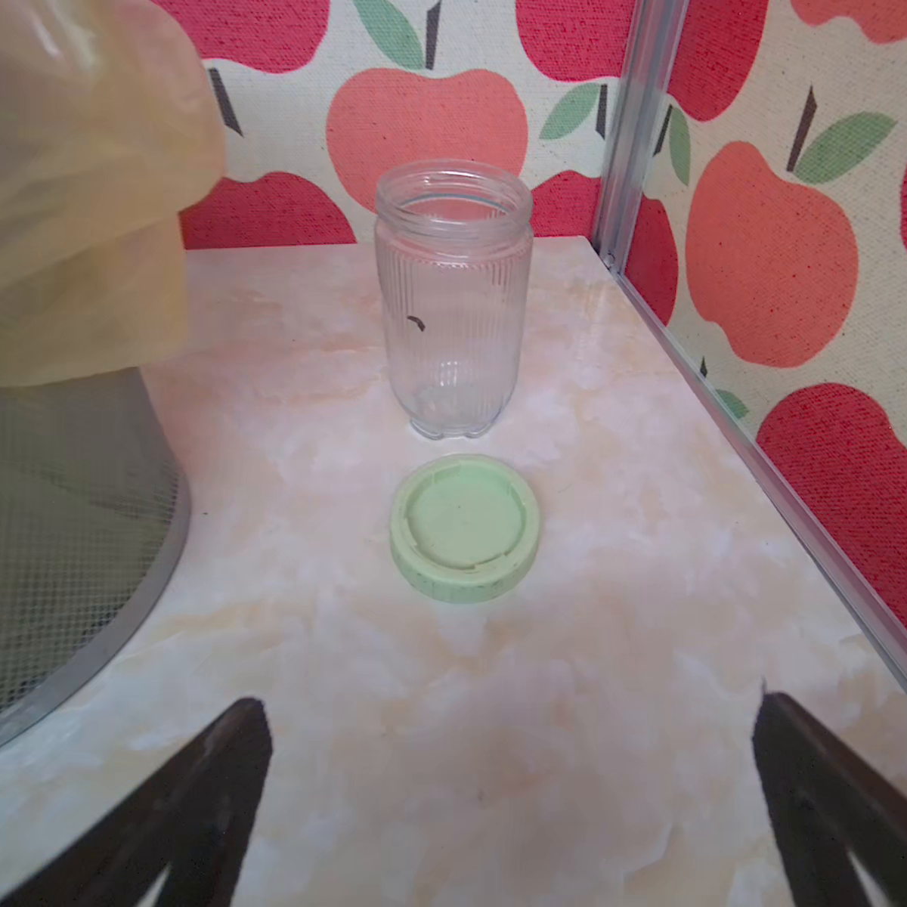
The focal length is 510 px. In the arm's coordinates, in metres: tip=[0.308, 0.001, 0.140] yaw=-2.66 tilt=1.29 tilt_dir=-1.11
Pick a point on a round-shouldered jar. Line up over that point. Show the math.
Round-shouldered jar: at (450, 298)
Where the gripper would land: (479, 868)
Error right in the image ≈ -0.028 m
Error up in the image ≈ 0.186 m
Image right, in the arm's axes = (cos(yaw), sin(yaw)) = (cos(-2.66), sin(-2.66)) = (-0.886, -0.463)
Image up, in the arm's axes = (-sin(yaw), cos(yaw)) = (0.463, -0.886)
Move = error right × image right + error up × image up = -0.028 × (-0.886, -0.463) + 0.186 × (0.463, -0.886) = (0.111, -0.152) m
New position = tip + move = (0.308, 0.001) + (0.111, -0.152) = (0.419, -0.151) m
Length of the move = √(0.111² + (-0.152)²) = 0.188 m
Lined up before moving (within 0.02 m)? 0.188 ≥ 0.02, so no
